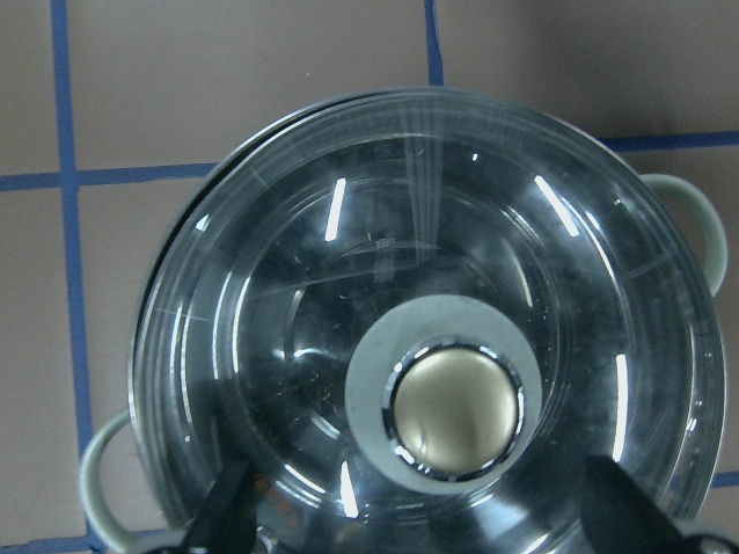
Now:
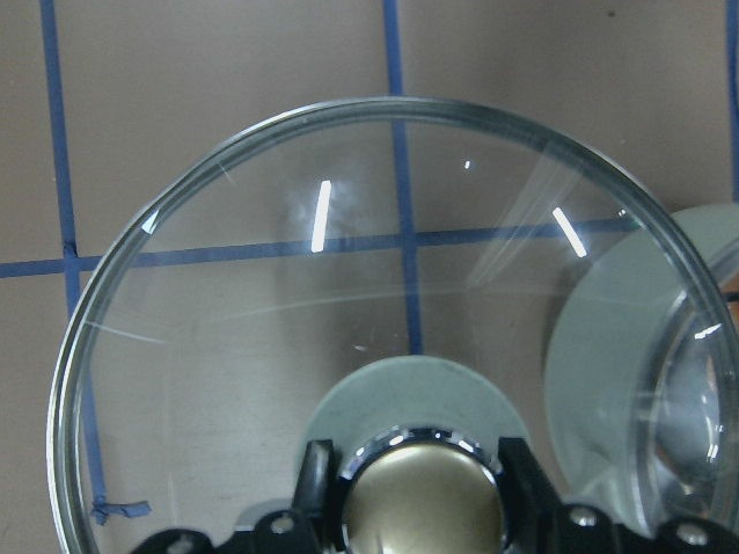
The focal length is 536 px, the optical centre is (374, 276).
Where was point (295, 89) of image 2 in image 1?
out of view
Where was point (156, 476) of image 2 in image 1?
out of view
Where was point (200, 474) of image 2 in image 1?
out of view
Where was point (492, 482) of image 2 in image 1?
moved
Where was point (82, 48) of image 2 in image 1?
out of view
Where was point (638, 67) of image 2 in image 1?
out of view
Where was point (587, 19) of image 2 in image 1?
out of view
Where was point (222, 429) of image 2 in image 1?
out of view
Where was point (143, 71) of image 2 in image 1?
out of view
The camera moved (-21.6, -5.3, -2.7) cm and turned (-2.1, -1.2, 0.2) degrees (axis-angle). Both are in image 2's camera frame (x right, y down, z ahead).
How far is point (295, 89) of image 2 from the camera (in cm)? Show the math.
In image 1: out of view, so can't triangulate
Estimated depth ≈ 37.4 cm
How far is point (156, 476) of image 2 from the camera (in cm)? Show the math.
In image 1: out of view, so can't triangulate
Estimated depth ≈ 38.5 cm
